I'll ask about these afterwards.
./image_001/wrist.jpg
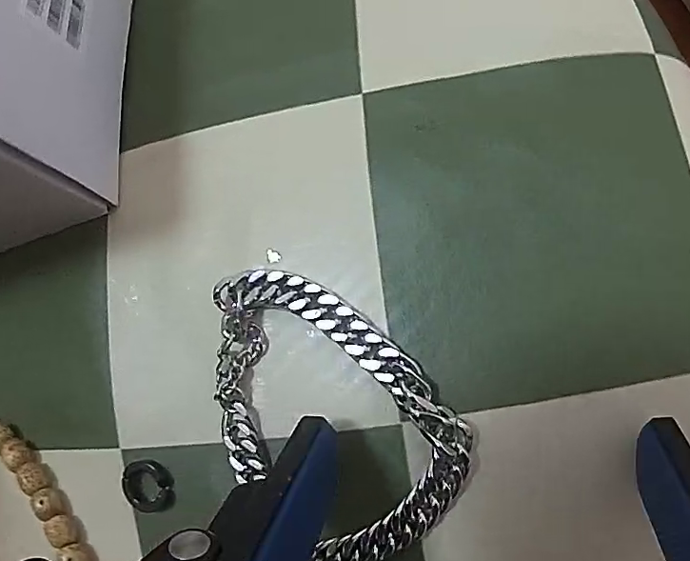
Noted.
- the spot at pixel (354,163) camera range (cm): 13.5
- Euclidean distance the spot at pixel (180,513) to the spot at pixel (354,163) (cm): 9.3
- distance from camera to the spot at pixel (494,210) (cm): 12.4
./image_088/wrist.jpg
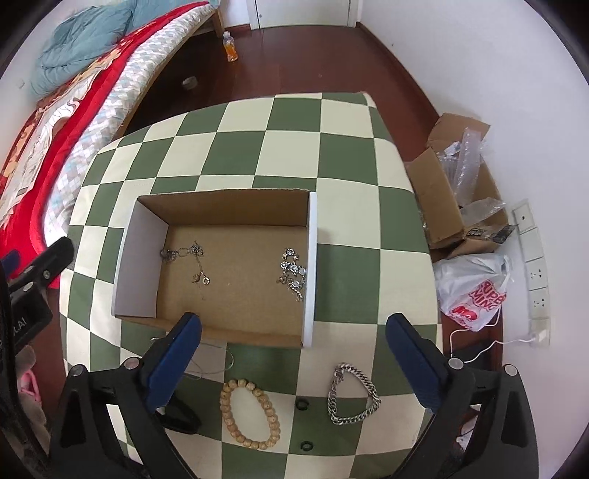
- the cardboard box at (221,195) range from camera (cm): 17.9
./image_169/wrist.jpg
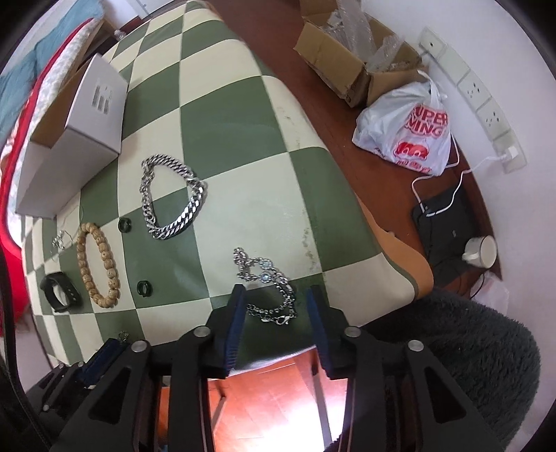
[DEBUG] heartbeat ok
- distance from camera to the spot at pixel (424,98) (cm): 31.6
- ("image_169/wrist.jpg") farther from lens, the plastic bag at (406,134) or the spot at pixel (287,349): plastic bag at (406,134)
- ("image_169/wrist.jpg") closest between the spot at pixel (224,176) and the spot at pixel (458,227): spot at pixel (224,176)
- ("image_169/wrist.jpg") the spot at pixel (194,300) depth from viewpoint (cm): 13.2
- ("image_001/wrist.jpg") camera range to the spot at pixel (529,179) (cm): 12.4
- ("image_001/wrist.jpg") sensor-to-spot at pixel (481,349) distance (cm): 12.0
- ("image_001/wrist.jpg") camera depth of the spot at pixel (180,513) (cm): 13.2
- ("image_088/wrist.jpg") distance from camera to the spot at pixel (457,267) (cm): 51.8
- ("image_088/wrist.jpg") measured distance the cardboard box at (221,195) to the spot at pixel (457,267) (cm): 63.1
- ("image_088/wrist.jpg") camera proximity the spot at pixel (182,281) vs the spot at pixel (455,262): spot at pixel (182,281)
